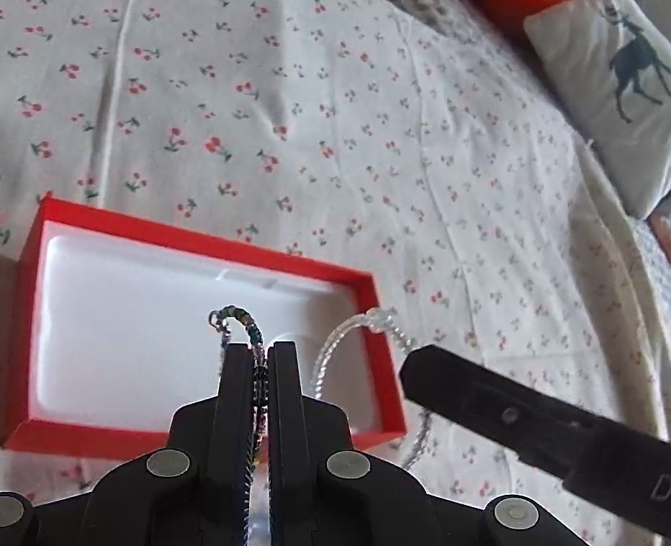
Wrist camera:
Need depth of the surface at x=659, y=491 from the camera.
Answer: ~8.6cm
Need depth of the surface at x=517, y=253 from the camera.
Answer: ~52.5cm
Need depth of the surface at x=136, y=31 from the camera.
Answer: ~33.0cm
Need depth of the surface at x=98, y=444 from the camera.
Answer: ~17.7cm
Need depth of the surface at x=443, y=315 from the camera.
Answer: ~40.6cm
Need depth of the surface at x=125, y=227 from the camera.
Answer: ~21.5cm
